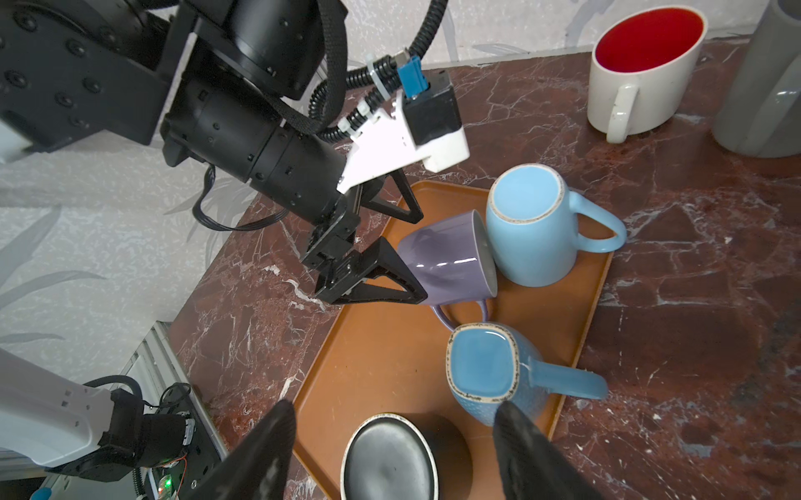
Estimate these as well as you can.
To get rid of the white ceramic mug seen at 646,51 with a single half-width crop, which side should I cut away, left or right?
right
After a left-right flip of the image, is the white ceramic mug seen at 646,51 to the left or right of the lilac ceramic mug seen at 446,254?
left
From the wrist camera's view, if the gripper slides left, is it moving toward or away from the lilac ceramic mug seen at 446,254?
away from
